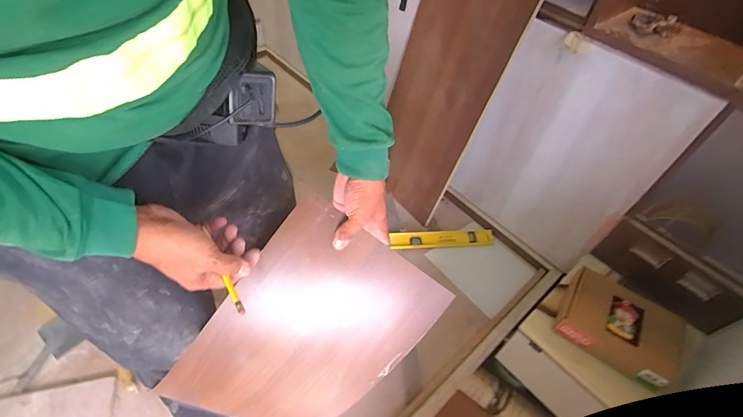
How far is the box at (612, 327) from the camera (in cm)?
94.0
